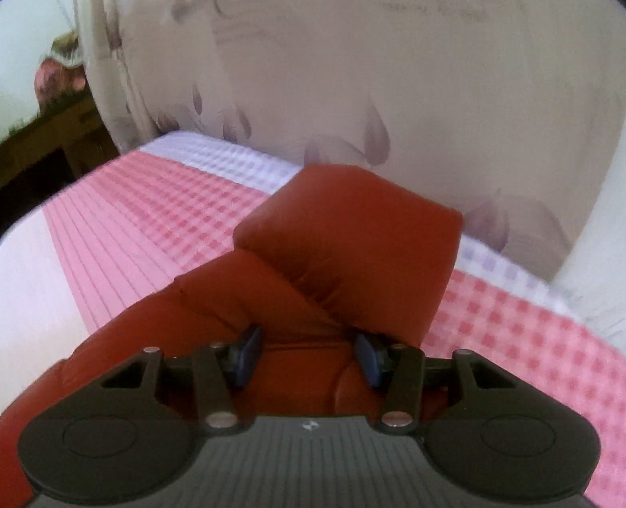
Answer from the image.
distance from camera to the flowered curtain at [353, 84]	0.279 metres
